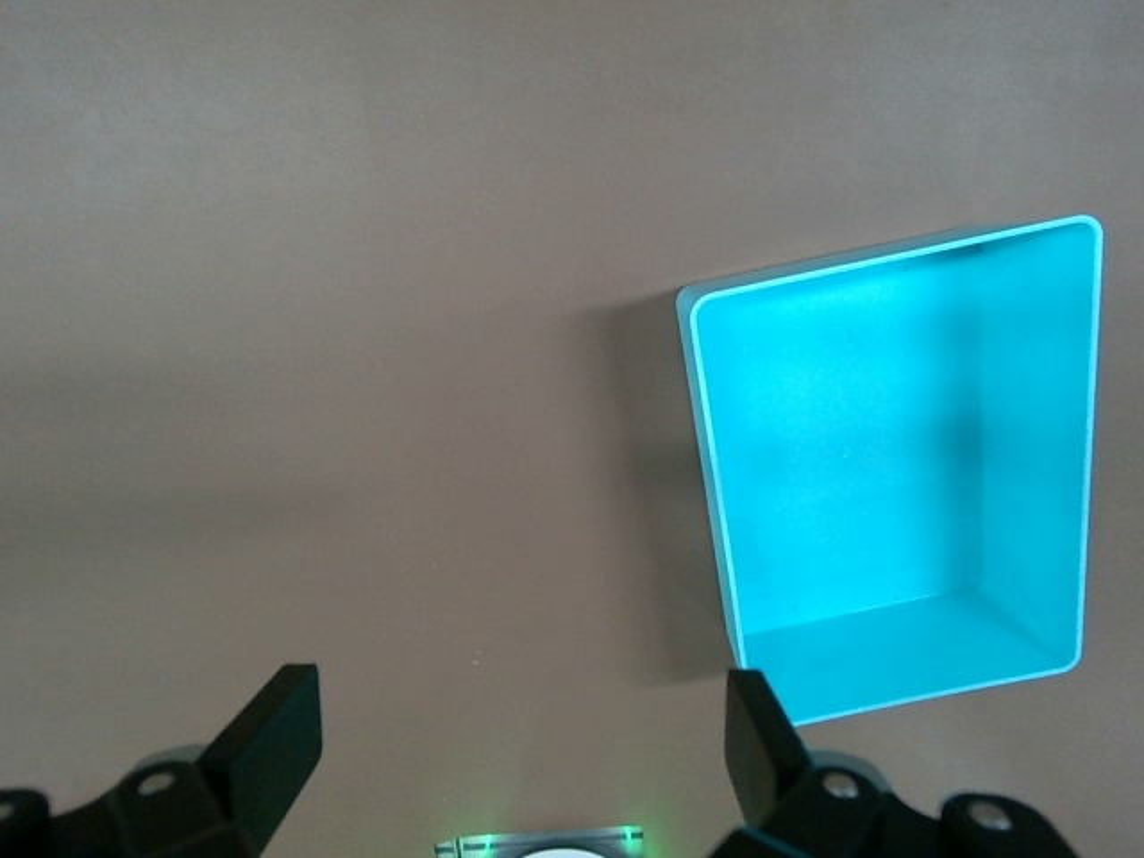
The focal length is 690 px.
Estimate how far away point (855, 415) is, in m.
0.530
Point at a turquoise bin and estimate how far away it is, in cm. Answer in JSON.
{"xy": [896, 394], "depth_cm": 52.7}
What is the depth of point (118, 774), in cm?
59.9
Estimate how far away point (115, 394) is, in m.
0.494
